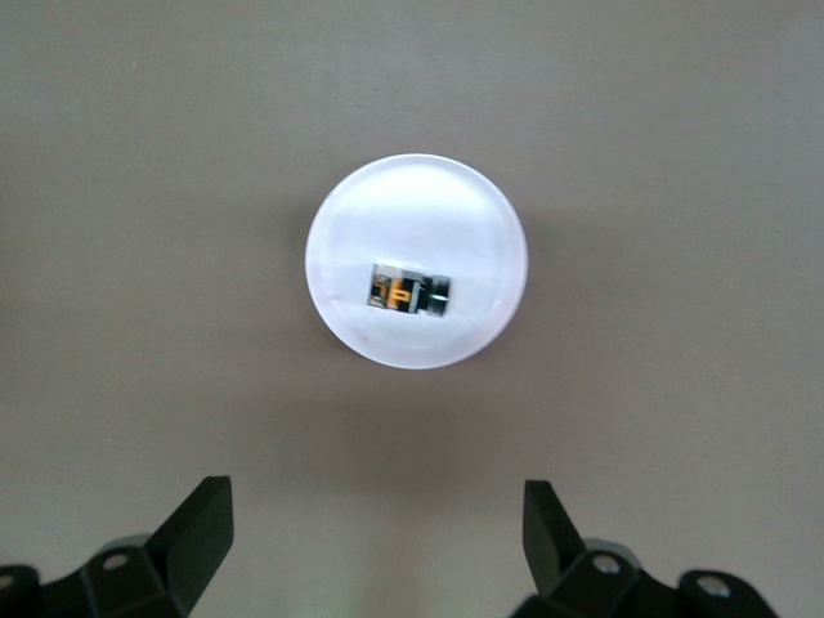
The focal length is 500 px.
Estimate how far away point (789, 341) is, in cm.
45.5
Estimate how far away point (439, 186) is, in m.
0.41
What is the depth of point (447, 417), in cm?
47.8
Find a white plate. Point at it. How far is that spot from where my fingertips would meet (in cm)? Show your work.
Where the fingertips would meet: at (382, 492), depth ≈ 16.4 cm
White plate: at (421, 213), depth ≈ 42.2 cm
Forward = object depth − fingertip depth = 42.2 − 16.4 = 25.8 cm
Right of the fingertips ≈ 1.6 cm
Down from the fingertips ≈ -14.3 cm
Total distance = √(forward² + right² + down²) = √(25.8² + 1.6² + (-14.3)²) = 29.5 cm
